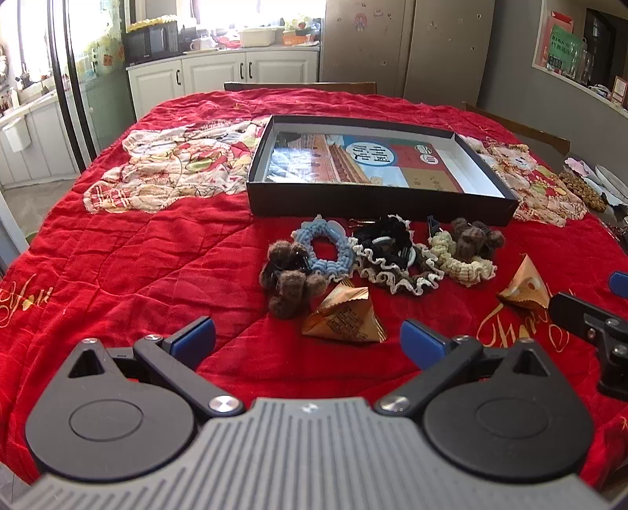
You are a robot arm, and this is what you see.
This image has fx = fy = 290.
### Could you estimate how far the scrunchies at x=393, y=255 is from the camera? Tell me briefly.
24.0cm, roughly.

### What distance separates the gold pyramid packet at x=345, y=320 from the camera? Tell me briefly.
19.1cm or so.

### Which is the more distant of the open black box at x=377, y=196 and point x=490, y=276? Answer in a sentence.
The open black box at x=377, y=196 is further.

